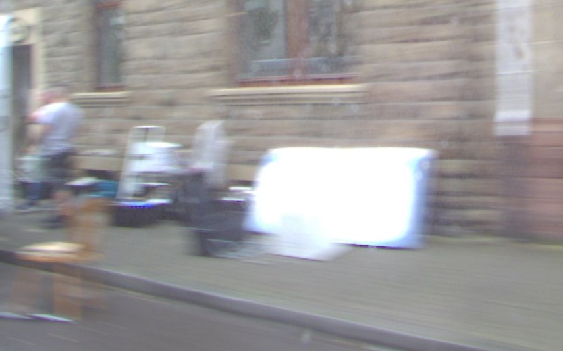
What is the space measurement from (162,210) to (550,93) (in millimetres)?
4937

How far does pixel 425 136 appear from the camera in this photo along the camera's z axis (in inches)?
266

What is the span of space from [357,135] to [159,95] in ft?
11.5

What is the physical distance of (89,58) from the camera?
10963mm

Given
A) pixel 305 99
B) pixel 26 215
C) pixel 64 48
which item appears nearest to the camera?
pixel 305 99

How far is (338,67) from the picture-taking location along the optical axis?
11.6 m

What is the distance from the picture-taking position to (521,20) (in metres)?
6.09

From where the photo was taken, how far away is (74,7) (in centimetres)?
1089

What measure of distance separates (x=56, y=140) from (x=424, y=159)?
475 cm

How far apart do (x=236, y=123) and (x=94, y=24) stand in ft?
12.4

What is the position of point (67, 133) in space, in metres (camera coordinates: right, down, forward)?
(-2.65, -0.54, 8.83)

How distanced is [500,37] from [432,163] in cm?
146

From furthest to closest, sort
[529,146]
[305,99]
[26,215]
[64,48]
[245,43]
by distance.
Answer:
1. [64,48]
2. [26,215]
3. [245,43]
4. [305,99]
5. [529,146]

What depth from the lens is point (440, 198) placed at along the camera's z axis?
6.62 m

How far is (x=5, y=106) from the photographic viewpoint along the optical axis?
6829 mm

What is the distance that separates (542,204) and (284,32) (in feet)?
19.5

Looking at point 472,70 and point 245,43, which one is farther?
point 245,43

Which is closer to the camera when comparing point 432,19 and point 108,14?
point 432,19

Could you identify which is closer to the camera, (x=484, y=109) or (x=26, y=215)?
(x=484, y=109)

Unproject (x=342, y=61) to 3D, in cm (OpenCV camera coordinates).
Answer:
(111, -202, 1185)

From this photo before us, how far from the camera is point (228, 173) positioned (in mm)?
8762

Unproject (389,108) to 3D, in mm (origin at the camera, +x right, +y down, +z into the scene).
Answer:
(1184, -703, 7006)

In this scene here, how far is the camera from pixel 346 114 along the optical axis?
292 inches
